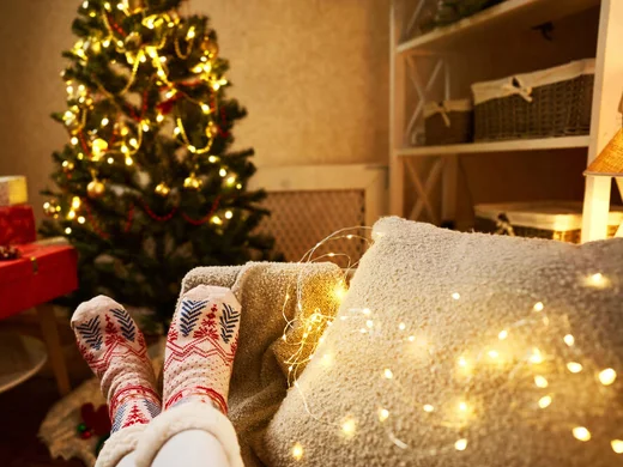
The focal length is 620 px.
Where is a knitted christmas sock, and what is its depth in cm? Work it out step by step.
Location: (118, 361)
Endpoints: (92, 299), (143, 424)
Apparent size = sqrt((143 - 92)^2 + (424 - 299)^2) = 135 px
True size ≈ 21.1 cm
Distance = focal length * true size / apparent size = 620 * 21.1 / 135 = 96.9 cm
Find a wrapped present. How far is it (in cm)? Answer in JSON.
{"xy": [0, 283], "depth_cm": 130.6}
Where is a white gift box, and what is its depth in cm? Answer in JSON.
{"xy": [4, 190], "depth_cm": 157.3}
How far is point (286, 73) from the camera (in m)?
2.101
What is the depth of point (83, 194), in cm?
161.1
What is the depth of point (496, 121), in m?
1.465
